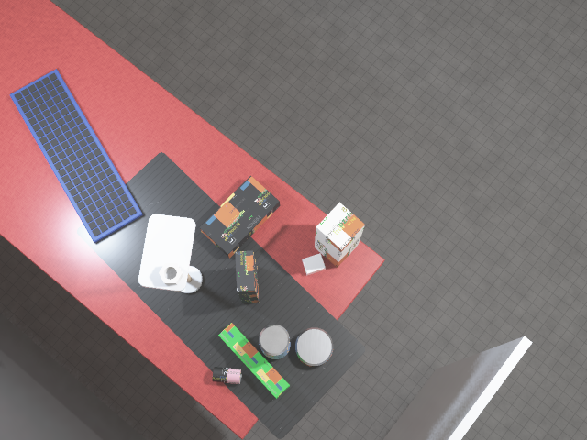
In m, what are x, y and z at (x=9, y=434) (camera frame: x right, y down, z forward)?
(-0.533, 0.404, 1.514)

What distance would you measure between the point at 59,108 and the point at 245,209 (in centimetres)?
52.6

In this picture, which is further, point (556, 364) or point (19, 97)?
point (556, 364)

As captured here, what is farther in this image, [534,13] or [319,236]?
[534,13]

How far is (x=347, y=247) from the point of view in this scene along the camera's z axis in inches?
67.64

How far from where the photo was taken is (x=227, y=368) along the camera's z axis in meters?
1.789

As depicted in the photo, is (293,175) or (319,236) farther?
(293,175)

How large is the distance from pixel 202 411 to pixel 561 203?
1430 millimetres

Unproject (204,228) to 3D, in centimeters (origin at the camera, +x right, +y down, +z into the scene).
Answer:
(-20.3, 2.0, 184.7)

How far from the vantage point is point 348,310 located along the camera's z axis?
107.86 inches

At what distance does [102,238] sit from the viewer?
1.884 metres

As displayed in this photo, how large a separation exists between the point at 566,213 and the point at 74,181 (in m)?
1.731

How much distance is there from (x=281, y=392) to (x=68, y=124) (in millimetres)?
816

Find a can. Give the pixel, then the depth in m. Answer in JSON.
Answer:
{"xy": [314, 346], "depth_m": 1.791}

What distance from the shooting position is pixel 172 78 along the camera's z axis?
294.8 cm

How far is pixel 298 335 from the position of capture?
1.801m

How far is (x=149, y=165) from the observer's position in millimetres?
1932
